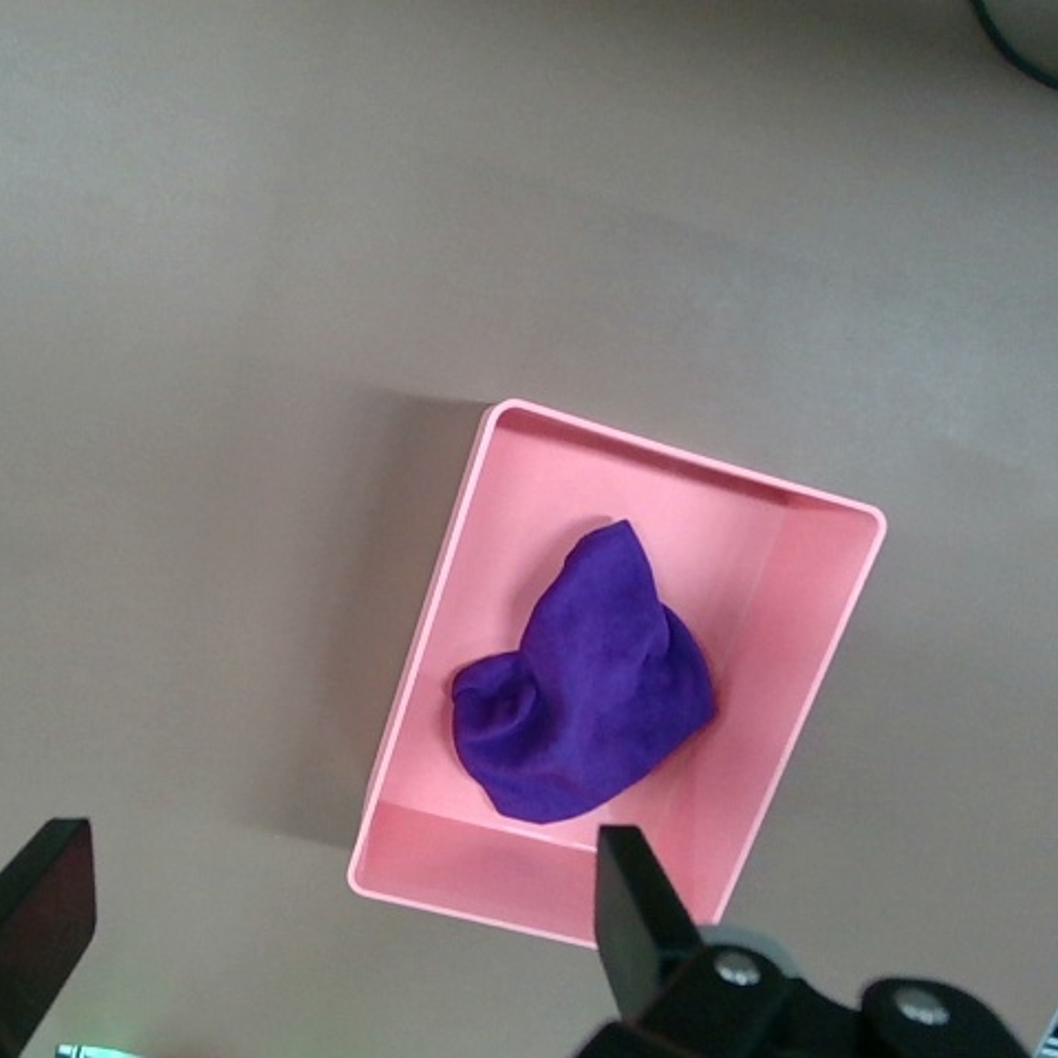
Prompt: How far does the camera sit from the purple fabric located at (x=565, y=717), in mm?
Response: 584 mm

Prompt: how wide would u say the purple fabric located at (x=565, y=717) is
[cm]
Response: 18.2 cm

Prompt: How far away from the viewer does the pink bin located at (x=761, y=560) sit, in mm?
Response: 600 mm

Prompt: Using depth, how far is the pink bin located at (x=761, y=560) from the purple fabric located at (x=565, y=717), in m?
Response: 0.178 m

